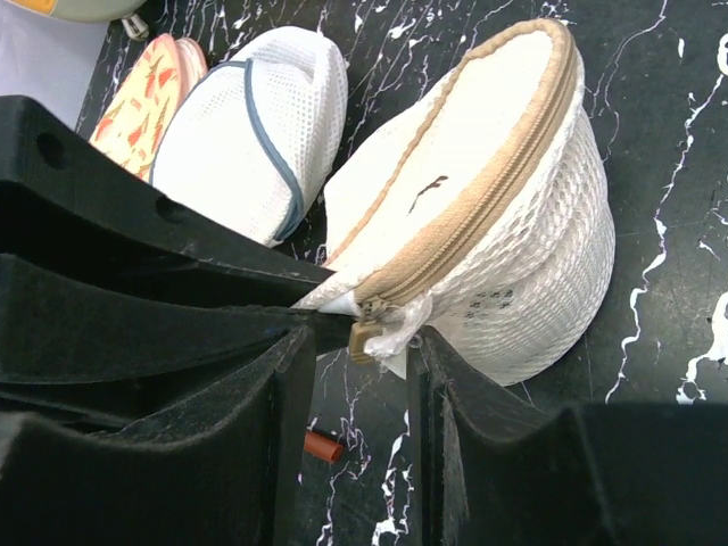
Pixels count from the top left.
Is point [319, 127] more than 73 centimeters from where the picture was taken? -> No.
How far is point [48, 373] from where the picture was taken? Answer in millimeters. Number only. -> 94
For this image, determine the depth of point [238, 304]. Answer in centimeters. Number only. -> 15.6
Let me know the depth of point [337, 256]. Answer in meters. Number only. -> 0.225
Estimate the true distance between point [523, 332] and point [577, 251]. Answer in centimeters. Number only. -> 3.5
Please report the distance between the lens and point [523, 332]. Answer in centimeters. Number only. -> 18.0
